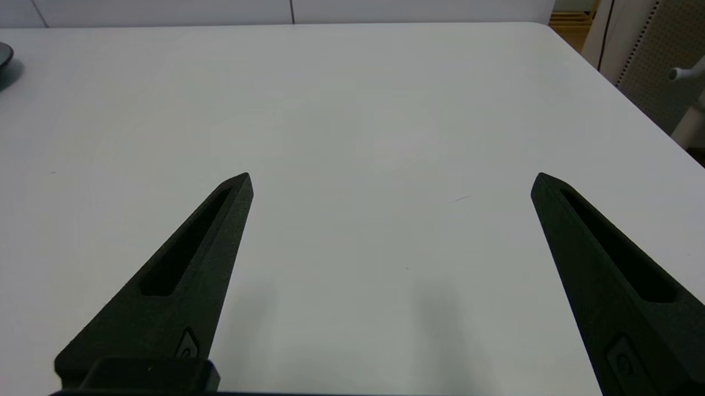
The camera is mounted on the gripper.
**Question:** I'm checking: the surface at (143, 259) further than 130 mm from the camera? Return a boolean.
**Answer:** true

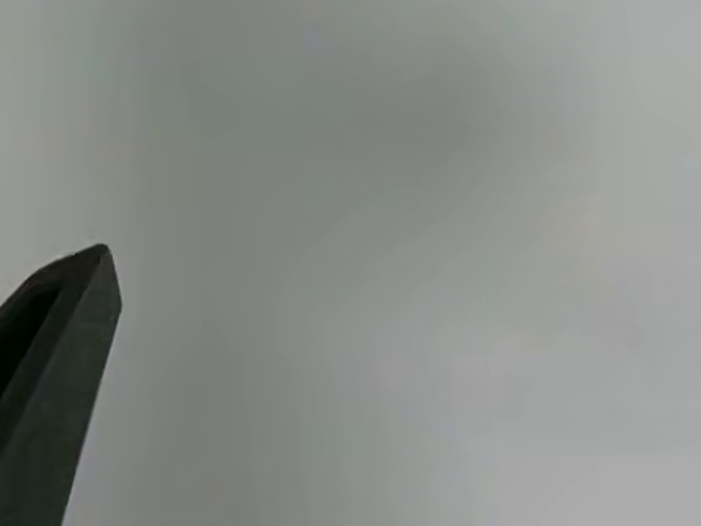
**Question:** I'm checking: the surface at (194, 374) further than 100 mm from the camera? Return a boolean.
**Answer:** true

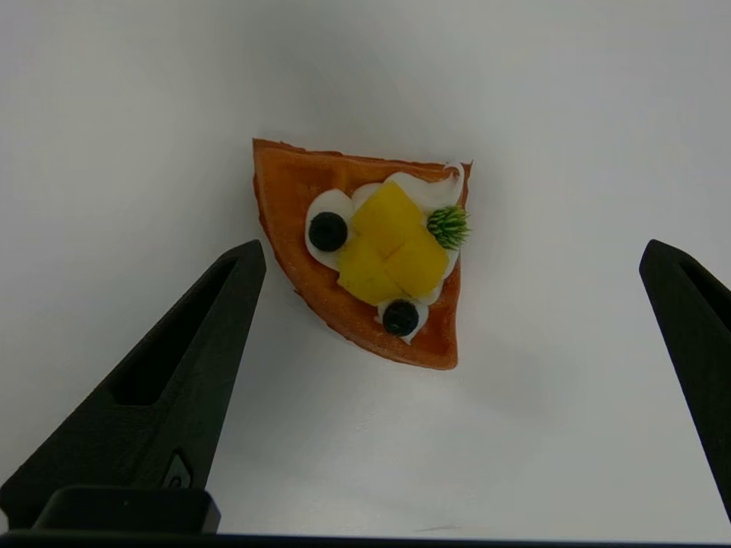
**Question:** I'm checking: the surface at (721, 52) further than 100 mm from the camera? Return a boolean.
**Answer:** true

